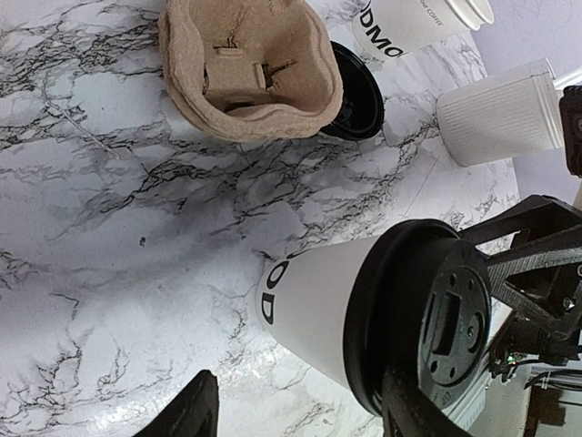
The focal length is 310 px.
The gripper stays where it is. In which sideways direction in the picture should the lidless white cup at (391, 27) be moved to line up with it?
left

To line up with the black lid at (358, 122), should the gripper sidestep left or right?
right

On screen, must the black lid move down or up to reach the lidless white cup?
up

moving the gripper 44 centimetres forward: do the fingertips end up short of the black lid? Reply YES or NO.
NO

